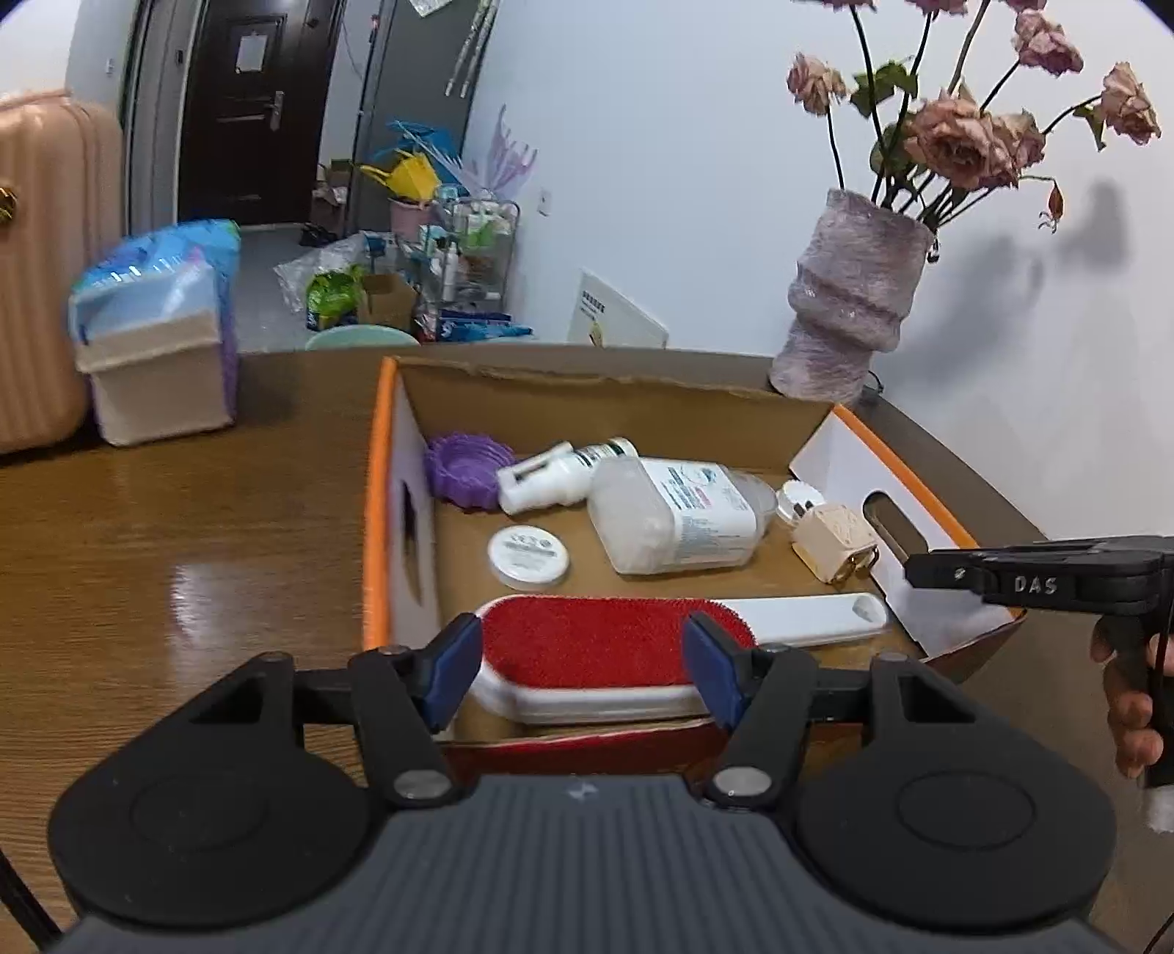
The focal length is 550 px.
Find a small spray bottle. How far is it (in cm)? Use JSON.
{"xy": [560, 473], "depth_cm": 31.2}
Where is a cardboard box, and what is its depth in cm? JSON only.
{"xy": [378, 505], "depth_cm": 19.0}
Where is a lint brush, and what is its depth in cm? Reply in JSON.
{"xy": [587, 652], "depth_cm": 20.9}
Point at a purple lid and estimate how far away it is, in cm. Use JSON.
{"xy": [465, 478], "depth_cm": 29.6}
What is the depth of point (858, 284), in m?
0.468
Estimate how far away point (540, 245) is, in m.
1.657
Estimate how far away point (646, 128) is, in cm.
112.2
